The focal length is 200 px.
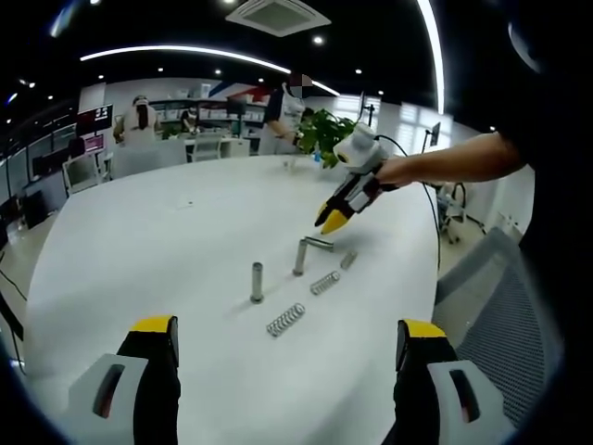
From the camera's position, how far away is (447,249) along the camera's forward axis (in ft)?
7.058

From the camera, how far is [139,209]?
42.2 cm

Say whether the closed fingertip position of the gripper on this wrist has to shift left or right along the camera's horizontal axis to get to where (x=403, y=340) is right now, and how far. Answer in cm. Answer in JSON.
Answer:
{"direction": "right", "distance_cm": 5.3}

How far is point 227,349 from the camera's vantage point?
0.556 ft

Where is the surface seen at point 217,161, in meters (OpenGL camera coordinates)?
(-0.434, 0.399, -1.046)

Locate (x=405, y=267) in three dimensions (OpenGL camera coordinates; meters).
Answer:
(0.225, -0.075, -0.333)

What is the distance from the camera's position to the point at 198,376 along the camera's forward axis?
0.438 feet

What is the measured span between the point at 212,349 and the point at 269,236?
0.247 meters

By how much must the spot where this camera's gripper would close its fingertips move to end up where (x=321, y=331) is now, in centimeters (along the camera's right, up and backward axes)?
(3.2, -6.1, -9.0)

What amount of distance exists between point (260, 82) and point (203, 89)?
64.56 inches

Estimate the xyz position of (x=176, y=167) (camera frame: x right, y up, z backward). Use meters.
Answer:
(-0.621, 0.337, -0.893)

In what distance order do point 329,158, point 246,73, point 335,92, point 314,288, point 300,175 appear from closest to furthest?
point 314,288
point 329,158
point 300,175
point 246,73
point 335,92

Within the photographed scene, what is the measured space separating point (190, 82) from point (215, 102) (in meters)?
0.951

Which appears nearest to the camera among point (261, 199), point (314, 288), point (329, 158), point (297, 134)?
point (314, 288)

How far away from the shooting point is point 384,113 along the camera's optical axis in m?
3.901

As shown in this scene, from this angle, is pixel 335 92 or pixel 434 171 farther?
pixel 335 92

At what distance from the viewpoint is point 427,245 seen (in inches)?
16.78

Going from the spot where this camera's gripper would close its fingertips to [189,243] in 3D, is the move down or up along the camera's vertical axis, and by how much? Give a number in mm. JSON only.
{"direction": "up", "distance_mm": 33}

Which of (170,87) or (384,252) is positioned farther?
(170,87)

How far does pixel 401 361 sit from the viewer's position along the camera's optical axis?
0.066 meters

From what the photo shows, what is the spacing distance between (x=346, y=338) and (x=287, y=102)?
5.312 feet

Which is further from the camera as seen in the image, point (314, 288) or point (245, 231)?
point (245, 231)

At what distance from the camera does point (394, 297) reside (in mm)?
262

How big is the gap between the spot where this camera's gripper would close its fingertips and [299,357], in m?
0.095

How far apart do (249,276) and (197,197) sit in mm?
370

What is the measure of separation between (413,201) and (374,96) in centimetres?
476.0

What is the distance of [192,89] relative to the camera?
359.2 centimetres
